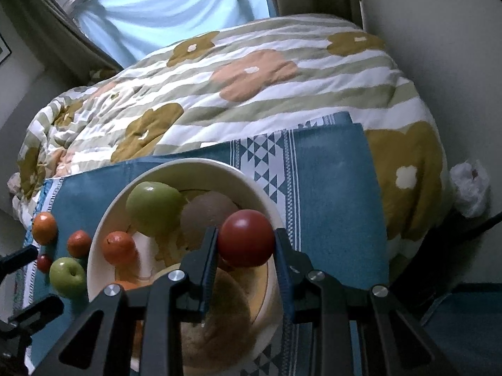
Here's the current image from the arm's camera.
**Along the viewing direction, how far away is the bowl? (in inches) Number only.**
7.8

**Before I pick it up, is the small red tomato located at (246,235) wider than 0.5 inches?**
yes

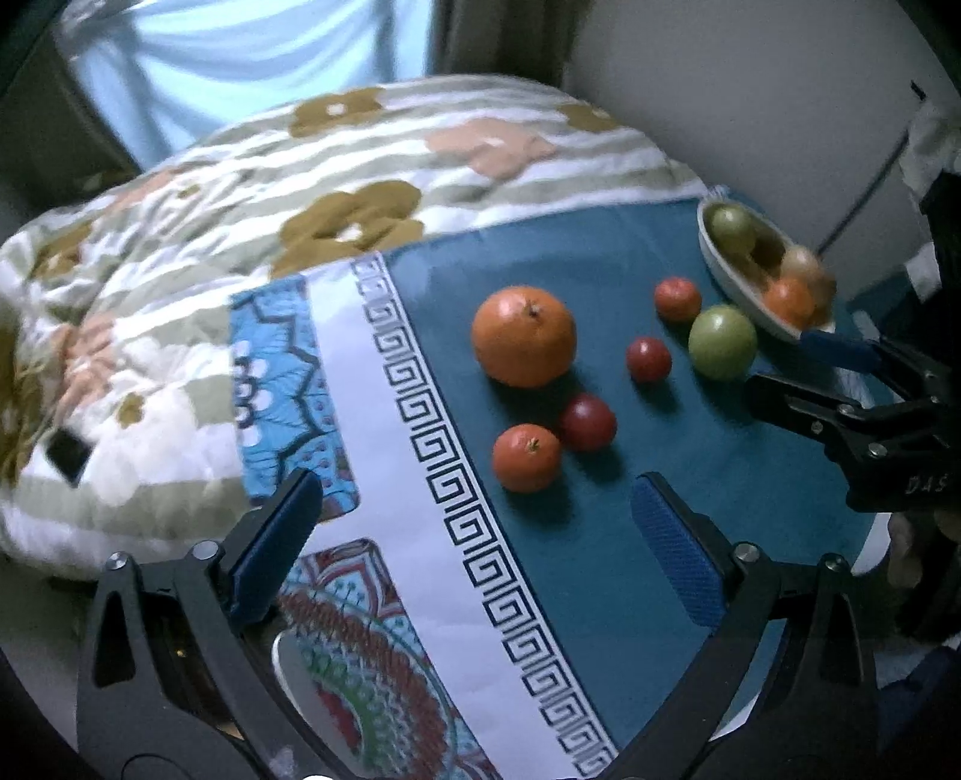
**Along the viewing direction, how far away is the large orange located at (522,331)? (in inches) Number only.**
7.6

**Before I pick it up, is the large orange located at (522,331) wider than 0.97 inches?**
yes

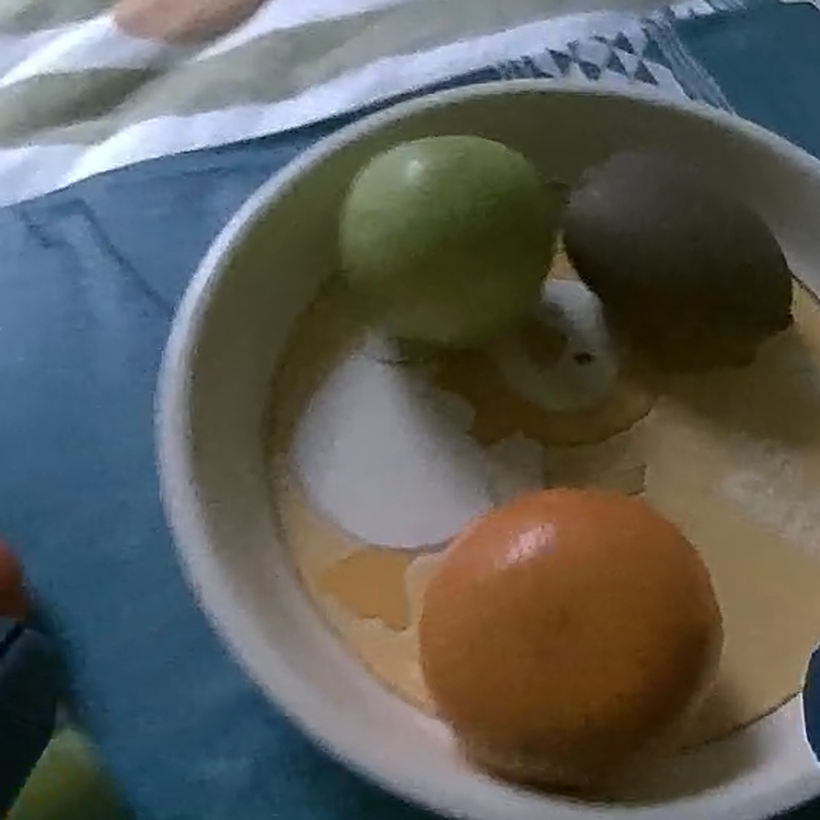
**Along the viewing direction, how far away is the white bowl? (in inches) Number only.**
8.7

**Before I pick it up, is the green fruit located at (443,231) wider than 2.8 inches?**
no

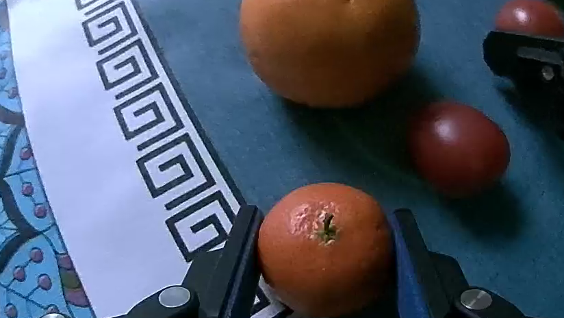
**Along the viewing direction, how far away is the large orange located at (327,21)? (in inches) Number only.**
4.7

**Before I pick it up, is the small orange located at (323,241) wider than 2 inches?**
no

